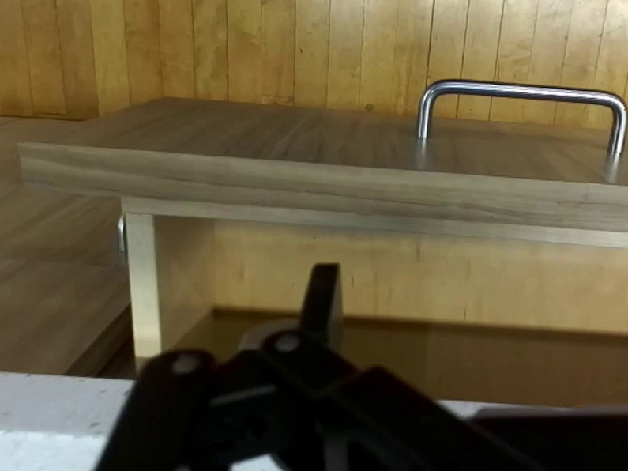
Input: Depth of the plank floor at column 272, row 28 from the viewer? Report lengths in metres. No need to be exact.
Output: 0.99 m
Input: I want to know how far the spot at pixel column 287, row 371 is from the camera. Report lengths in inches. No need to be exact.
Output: 4 in
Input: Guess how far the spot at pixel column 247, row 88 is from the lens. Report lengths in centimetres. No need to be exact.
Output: 103 cm
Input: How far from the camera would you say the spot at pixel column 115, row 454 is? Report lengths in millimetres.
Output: 88 mm
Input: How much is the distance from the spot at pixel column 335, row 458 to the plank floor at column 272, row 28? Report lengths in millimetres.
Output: 980 mm
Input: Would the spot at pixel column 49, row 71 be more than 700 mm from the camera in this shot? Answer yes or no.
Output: Yes
